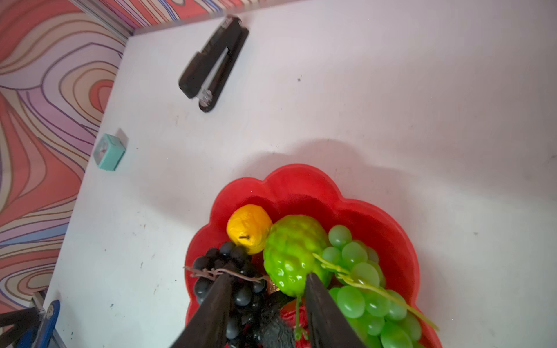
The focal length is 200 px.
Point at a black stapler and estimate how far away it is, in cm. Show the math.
Location: (214, 63)
Edges: (197, 52), (231, 69)
Size in pixels = sqrt((231 - 197)^2 + (69 - 52)^2) = 38 px
True size ≈ 6.0 cm
Distance = focal length * true size / size in pixels = 200 * 6.0 / 38 = 31.6 cm
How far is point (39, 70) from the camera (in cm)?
46.3
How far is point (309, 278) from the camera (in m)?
0.087
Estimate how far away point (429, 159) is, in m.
0.198
